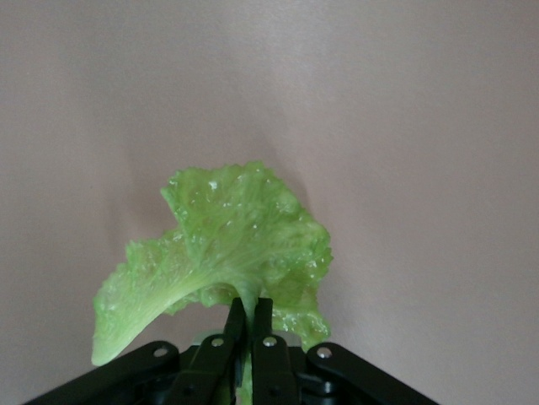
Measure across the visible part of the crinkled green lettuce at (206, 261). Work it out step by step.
Actual span ≈ 10.9 cm
Opposite edges: (115, 268), (331, 252)
Apparent span = √((331 - 115)² + (268 - 252)²) = 217 px
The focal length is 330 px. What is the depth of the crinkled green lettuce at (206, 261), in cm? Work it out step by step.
Distance = focal length × actual span / apparent span = 330 × 10.9 / 217 = 16.6 cm
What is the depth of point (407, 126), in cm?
21.5
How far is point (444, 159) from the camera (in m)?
0.22
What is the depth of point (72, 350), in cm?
24.8
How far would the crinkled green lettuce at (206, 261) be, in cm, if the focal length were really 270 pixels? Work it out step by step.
Distance = focal length × actual span / apparent span = 270 × 10.9 / 217 = 13.6 cm
